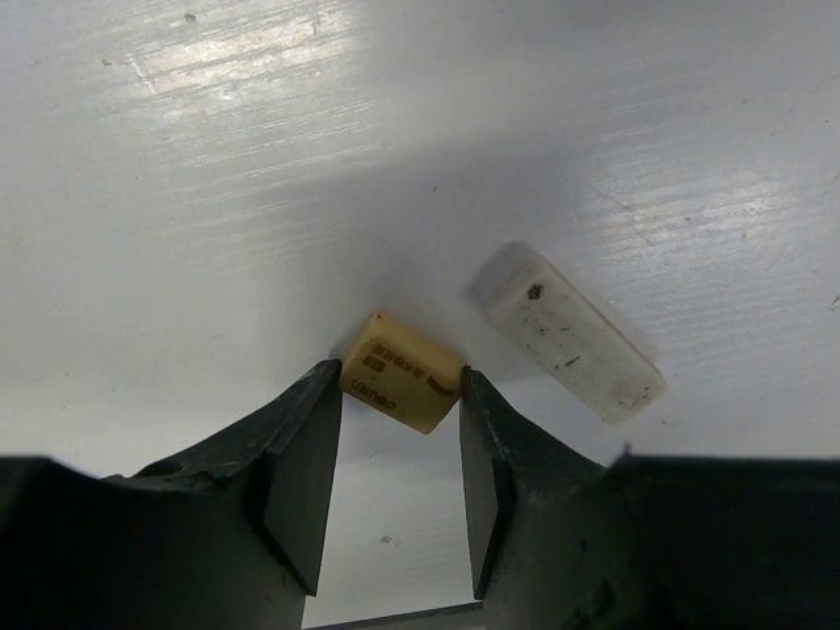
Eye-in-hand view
How wide is the tan eraser at (400, 373) from the gripper's point of view?
Options: 3.2 cm | 4.8 cm | 2.1 cm
Answer: 3.2 cm
Do you know how wide the whitish eraser at (538, 309) is in centimetres?
Answer: 2.0 cm
